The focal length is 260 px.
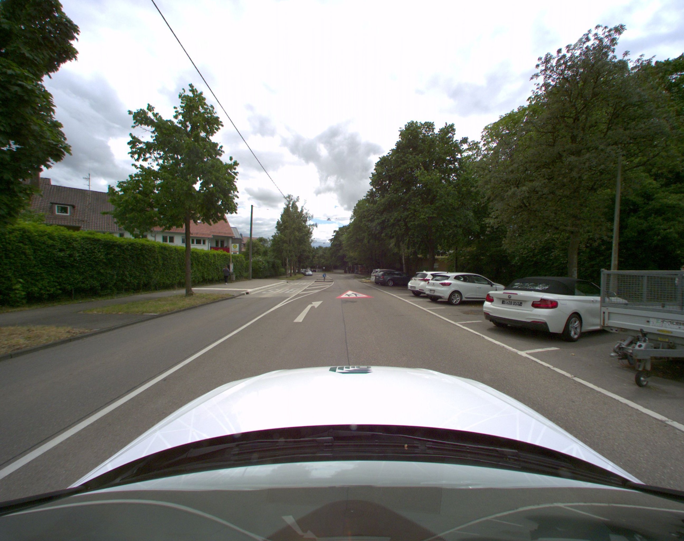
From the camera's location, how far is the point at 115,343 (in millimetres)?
5537

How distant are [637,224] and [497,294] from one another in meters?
11.1

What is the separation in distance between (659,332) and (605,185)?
27.7ft

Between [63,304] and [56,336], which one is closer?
[56,336]

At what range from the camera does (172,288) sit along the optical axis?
17.3 meters

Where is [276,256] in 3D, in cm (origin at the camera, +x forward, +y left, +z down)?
(4411, 1212, -221)

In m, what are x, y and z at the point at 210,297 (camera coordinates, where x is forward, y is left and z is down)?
(12.71, 6.76, 1.42)

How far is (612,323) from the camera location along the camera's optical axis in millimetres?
4230

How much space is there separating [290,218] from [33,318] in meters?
32.6

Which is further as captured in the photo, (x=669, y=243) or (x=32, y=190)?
(x=669, y=243)

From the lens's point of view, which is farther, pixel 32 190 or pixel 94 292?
pixel 94 292

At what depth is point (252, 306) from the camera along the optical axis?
35.1ft

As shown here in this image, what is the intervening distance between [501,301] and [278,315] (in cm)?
650

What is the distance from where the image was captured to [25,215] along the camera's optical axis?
228 inches

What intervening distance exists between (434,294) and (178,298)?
1203cm

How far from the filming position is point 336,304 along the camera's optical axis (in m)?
11.2

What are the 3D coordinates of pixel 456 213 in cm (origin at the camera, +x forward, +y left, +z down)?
(2094, -902, -448)

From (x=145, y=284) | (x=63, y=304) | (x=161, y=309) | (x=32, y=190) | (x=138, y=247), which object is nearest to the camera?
(x=32, y=190)

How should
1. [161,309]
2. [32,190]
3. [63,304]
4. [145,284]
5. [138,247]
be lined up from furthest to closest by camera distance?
[145,284]
[138,247]
[63,304]
[161,309]
[32,190]

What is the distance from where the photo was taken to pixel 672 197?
1072 centimetres

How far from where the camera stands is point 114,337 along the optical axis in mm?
6022

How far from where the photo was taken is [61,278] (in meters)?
10.1

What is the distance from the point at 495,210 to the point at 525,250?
807cm
